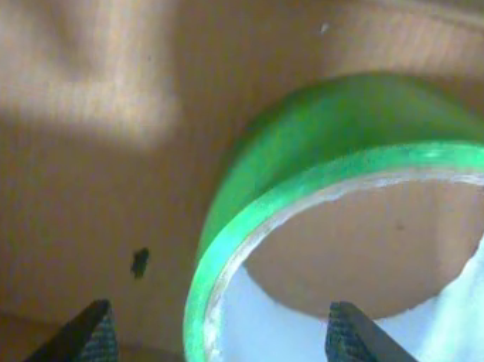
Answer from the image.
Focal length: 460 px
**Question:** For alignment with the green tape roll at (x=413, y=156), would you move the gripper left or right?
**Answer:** Right

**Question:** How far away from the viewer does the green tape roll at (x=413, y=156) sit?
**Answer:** 7.7 cm

